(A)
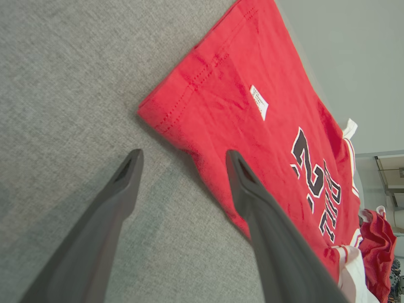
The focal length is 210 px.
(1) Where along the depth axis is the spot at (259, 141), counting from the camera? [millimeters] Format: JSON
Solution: {"result_mm": 175}
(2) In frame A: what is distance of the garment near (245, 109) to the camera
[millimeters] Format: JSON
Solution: {"result_mm": 161}
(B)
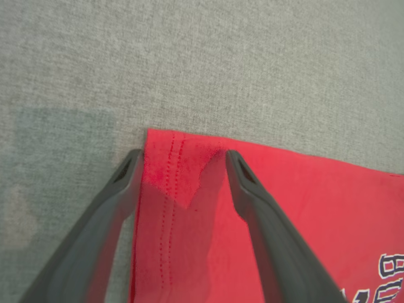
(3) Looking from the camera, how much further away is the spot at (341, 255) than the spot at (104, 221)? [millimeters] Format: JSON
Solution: {"result_mm": 115}
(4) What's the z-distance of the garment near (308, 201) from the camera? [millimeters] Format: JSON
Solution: {"result_mm": 157}
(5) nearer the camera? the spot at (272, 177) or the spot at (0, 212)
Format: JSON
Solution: {"result": "spot at (0, 212)"}
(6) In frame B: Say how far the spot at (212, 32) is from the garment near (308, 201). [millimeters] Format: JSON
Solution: {"result_mm": 131}
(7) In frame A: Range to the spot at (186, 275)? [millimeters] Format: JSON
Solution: {"result_mm": 140}
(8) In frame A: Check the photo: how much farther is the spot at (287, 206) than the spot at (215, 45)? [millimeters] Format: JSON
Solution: {"result_mm": 43}
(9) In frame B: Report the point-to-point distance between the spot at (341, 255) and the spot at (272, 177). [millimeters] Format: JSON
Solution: {"result_mm": 106}
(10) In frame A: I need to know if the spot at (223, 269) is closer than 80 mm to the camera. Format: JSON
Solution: {"result": false}
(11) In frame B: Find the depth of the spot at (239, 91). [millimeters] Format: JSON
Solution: {"result_mm": 121}
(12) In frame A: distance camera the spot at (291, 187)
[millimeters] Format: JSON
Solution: {"result_mm": 199}
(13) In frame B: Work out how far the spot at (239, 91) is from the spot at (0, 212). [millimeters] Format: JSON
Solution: {"result_mm": 127}
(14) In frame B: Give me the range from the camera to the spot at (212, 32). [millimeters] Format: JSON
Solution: {"result_mm": 111}
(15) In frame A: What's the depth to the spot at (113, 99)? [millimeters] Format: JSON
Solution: {"result_mm": 104}
